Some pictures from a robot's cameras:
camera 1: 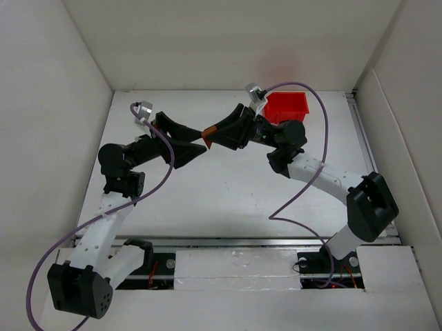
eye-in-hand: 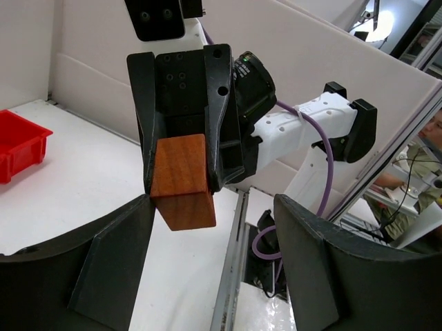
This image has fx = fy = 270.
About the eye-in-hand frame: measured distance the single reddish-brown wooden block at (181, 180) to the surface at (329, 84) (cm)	38.4
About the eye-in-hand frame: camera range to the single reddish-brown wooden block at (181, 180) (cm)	14.1
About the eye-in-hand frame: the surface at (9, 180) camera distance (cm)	55.2
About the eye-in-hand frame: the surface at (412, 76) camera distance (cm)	69.0
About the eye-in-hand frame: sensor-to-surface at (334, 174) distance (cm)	51.1
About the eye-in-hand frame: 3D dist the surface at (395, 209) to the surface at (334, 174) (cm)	100.2
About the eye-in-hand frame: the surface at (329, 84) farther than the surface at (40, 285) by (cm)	38.2
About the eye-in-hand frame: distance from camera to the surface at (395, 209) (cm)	128.1
